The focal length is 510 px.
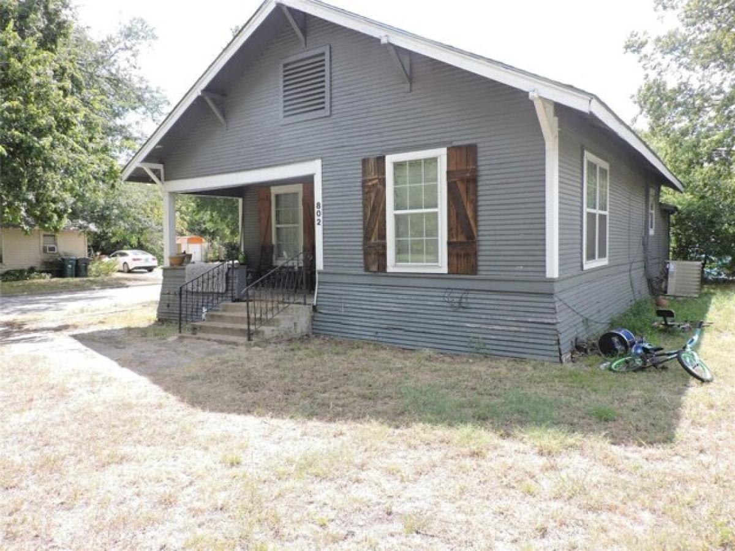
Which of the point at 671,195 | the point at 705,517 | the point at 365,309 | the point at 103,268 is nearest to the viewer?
the point at 705,517

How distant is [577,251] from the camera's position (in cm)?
745

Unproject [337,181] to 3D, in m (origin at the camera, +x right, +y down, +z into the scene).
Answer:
(-0.48, -1.51, 8.27)

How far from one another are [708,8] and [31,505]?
21.0 m

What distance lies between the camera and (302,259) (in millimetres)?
10617

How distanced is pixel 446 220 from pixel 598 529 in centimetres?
496

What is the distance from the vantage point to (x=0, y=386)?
5844 mm

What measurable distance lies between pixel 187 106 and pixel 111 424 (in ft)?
21.8

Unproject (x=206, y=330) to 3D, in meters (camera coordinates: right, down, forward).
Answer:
(-2.72, 0.93, 8.70)

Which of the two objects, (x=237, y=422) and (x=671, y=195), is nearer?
(x=237, y=422)

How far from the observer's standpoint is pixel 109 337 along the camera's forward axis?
9.20 m

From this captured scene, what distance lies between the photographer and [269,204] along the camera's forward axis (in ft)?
37.3

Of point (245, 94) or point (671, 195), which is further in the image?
point (671, 195)

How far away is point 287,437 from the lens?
4.16m

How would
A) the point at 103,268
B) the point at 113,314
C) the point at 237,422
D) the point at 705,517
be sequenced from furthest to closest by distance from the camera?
the point at 103,268, the point at 113,314, the point at 237,422, the point at 705,517

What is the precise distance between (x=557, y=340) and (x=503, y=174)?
2.25 metres

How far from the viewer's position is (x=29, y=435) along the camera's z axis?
14.1 feet

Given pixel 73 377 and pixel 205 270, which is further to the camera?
pixel 205 270

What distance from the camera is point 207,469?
3568 mm

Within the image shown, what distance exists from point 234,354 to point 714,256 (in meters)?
17.9

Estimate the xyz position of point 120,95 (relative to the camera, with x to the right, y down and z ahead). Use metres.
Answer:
(-10.17, -7.41, 21.23)

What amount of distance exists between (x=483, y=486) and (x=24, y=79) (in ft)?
37.1

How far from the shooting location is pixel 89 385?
5.88 metres
